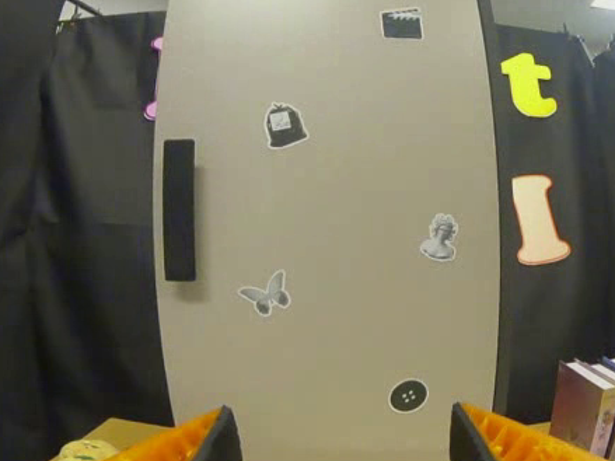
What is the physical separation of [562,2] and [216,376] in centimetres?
356.8

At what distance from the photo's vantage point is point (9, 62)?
3.188 ft

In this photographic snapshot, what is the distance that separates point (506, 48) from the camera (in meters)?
1.396

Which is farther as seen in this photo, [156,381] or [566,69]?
[566,69]

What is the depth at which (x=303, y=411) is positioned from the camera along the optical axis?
16.17 inches

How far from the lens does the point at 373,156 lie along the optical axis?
41.8 centimetres

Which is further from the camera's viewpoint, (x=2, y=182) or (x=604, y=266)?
(x=604, y=266)

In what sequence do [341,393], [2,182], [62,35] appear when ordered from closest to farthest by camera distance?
[341,393]
[2,182]
[62,35]

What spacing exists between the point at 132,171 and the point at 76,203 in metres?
0.174

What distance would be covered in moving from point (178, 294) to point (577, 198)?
129.3 cm

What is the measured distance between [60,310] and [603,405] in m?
1.135

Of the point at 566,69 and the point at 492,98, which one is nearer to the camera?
the point at 492,98

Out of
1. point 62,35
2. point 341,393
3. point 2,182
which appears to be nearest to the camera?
point 341,393

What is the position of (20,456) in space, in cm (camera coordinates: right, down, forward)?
(-71.3, 62.4, 82.0)

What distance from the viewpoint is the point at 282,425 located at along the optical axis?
0.409m

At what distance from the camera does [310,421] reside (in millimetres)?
411

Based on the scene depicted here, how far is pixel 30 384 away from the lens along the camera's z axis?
3.013 feet

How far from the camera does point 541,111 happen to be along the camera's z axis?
1344 millimetres

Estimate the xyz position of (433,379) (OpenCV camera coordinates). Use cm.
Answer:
(12.1, 16.9, 41.8)

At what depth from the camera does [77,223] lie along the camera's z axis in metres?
1.039

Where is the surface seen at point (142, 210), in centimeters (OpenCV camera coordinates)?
(-41.4, -5.4, 109.5)

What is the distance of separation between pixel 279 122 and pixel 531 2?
330.5 centimetres

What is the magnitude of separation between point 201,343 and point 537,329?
1083 millimetres
